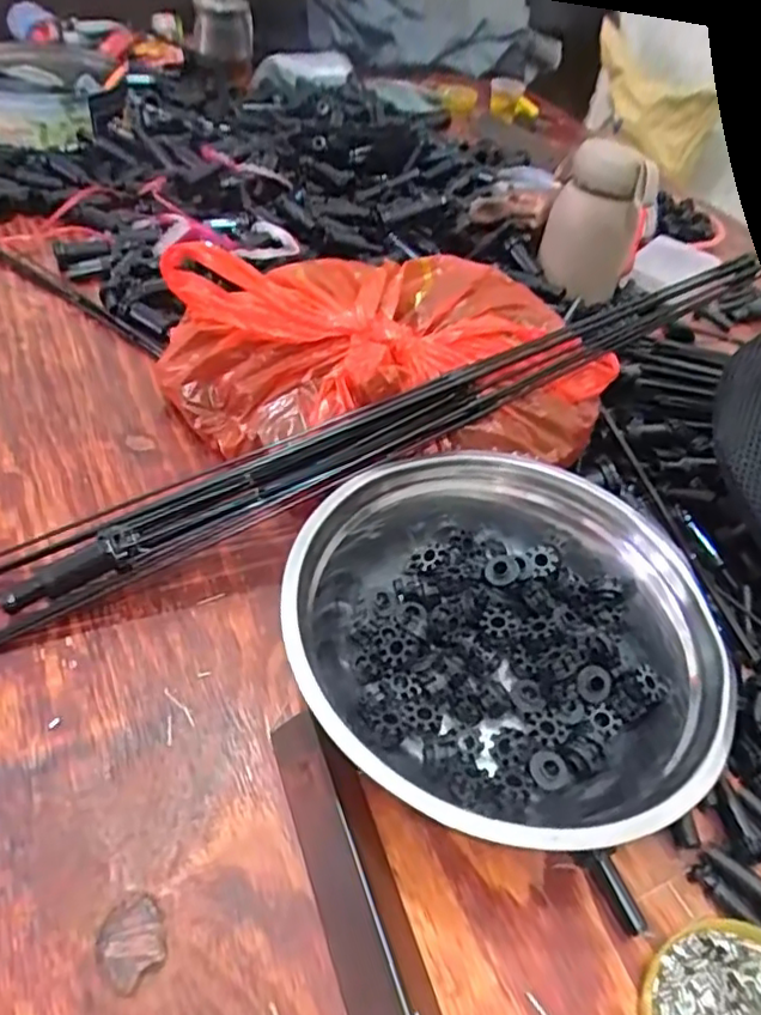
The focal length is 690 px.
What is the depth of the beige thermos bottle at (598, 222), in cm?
62.8
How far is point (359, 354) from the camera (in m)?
0.425
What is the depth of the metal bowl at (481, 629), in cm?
36.1
